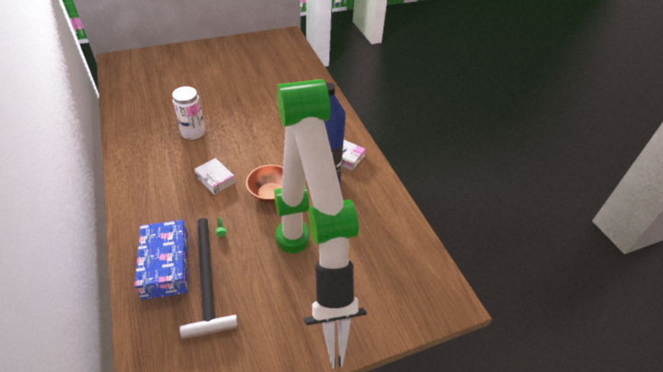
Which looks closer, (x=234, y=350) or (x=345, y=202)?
(x=345, y=202)

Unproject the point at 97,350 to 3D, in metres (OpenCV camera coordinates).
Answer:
(-0.494, 0.348, 0.975)

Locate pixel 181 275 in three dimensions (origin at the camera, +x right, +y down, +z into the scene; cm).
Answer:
(-31.5, 18.8, 96.8)

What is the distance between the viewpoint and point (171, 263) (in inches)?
38.83

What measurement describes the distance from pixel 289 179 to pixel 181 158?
553 mm

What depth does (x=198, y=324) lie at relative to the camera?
927 mm

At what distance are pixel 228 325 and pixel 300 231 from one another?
26.0cm

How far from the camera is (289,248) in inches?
42.05

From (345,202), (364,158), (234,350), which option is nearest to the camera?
(345,202)

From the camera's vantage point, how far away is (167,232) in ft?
3.42

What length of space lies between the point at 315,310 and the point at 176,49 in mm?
1306

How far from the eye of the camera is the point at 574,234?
2368mm

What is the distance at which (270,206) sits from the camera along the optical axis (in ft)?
3.88

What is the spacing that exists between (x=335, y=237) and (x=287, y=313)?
0.35m

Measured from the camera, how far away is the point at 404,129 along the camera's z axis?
9.528ft

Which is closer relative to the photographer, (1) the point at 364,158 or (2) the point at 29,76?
(2) the point at 29,76

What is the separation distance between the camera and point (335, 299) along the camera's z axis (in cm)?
72.3
